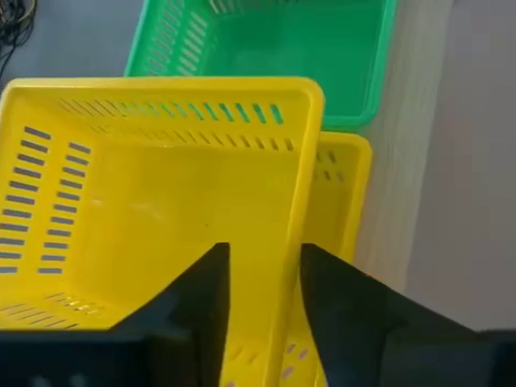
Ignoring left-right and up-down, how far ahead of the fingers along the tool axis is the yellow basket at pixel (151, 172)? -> 91 millimetres
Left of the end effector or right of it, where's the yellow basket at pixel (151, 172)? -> Left
